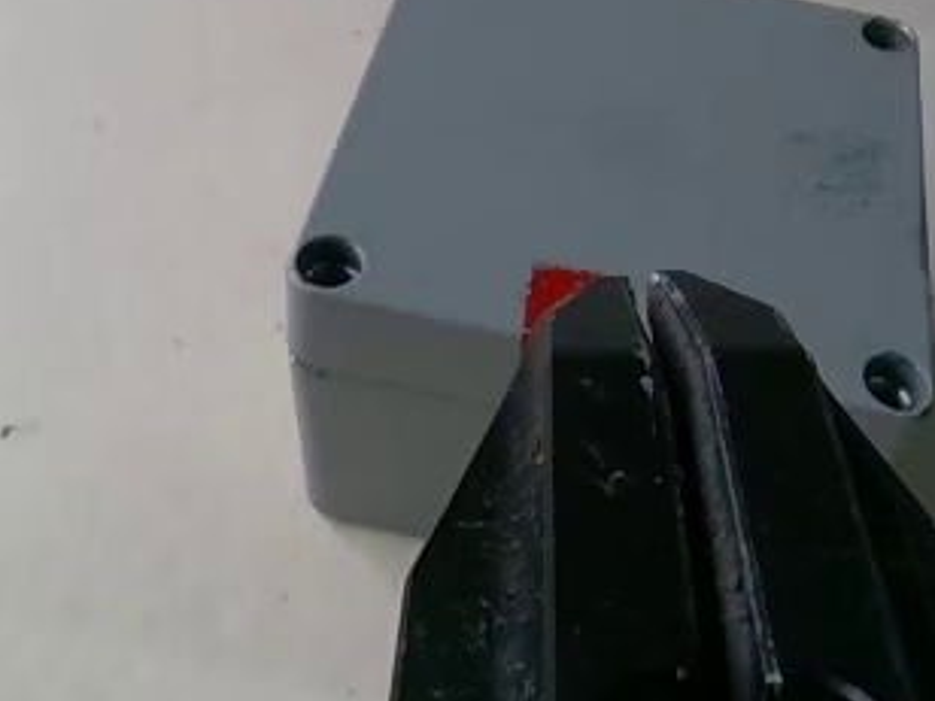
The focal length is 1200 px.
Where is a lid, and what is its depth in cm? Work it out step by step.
Pixel: (648, 135)
Endpoints: (337, 139), (923, 257)
Span in pixels = √((923 - 337)² + (257 - 139)²) = 598 px
Actual span ≈ 7.7 cm
Depth = focal length · actual span / span in pixels = 1200 · 7.7 / 598 = 15.5 cm
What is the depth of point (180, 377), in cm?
19.2
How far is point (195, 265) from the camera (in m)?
0.206
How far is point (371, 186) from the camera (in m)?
0.149
